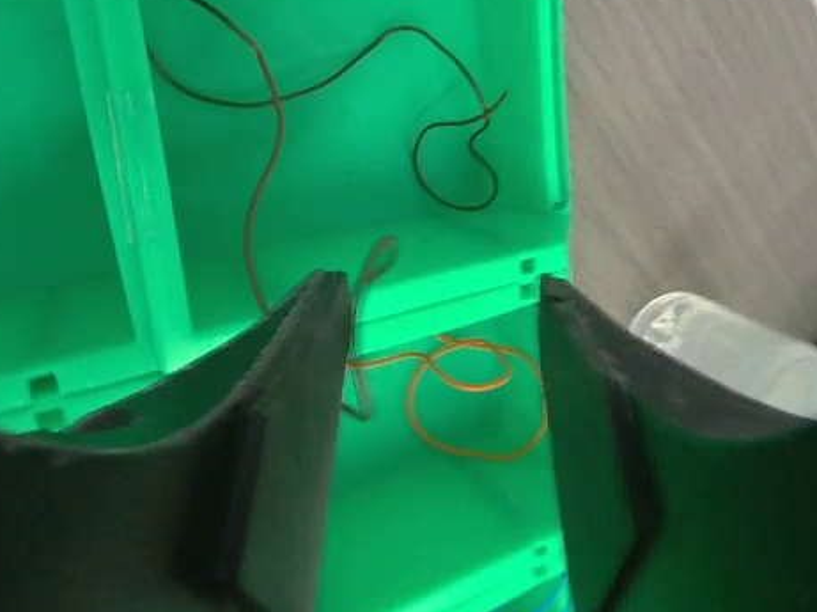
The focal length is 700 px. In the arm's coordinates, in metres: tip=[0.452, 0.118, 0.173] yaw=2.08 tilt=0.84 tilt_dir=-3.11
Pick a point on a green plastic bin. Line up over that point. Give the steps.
Green plastic bin: pixel (68, 196)
Going straight down, the gripper lands at: (276, 197)
Offset right in the image ≈ -0.074 m
Offset up in the image ≈ 0.005 m
Image right, in the arm's axes = (cos(yaw), sin(yaw)) = (cos(2.08), sin(2.08)) = (-0.487, 0.873)
Image up, in the arm's axes = (-sin(yaw), cos(yaw)) = (-0.873, -0.487)
Move = offset right × image right + offset up × image up = -0.074 × (-0.487, 0.873) + 0.005 × (-0.873, -0.487) = (0.032, -0.067) m
New position = tip + move = (0.452, 0.118) + (0.032, -0.067) = (0.484, 0.051) m
Length of the move = √(0.032² + (-0.067)²) = 0.074 m
Lined up to begin with (within 0.02 m)? 0.074 ≥ 0.02, so no
